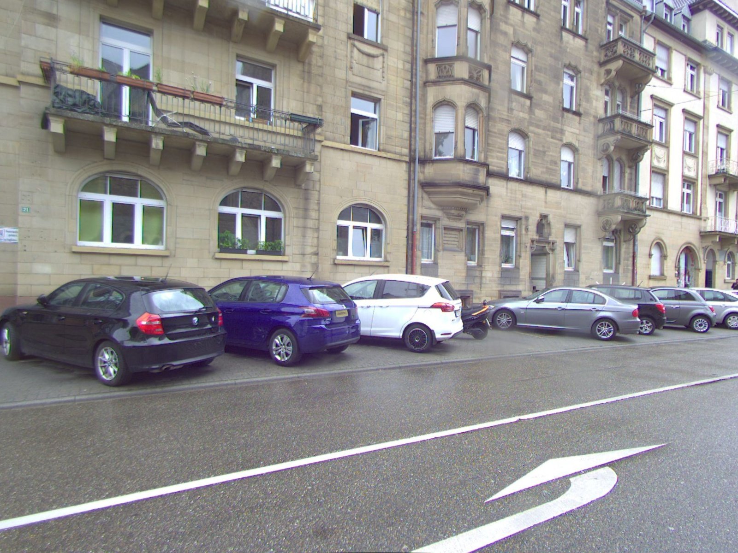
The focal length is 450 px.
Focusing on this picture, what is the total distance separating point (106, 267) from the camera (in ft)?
37.8

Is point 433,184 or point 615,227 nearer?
point 433,184

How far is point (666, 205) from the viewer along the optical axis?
2632 cm

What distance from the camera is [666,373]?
7675 mm

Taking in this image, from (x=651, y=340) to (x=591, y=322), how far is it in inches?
63.7

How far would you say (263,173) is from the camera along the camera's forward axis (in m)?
13.2

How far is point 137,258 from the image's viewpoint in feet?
39.0

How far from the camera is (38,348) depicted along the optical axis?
23.1 feet

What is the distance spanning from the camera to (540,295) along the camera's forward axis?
43.5ft

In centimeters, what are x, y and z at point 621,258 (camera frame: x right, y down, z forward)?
(1348, -94, 2391)

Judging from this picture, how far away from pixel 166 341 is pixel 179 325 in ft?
0.90

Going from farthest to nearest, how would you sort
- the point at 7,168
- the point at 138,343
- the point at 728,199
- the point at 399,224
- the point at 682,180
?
1. the point at 728,199
2. the point at 682,180
3. the point at 399,224
4. the point at 7,168
5. the point at 138,343

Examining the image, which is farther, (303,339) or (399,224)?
(399,224)

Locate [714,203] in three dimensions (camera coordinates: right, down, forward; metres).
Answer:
(23.51, -4.78, 30.43)

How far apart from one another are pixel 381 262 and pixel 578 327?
672 centimetres

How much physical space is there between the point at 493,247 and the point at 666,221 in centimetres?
1425

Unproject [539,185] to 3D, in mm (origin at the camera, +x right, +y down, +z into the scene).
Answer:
(7754, -3989, 20453)

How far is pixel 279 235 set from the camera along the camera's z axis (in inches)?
553

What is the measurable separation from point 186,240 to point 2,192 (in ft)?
13.3

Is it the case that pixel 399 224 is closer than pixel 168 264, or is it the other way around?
pixel 168 264

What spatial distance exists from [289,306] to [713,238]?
32383 mm

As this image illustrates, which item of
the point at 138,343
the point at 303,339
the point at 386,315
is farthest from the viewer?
the point at 386,315

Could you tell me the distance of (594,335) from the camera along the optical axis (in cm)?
1281
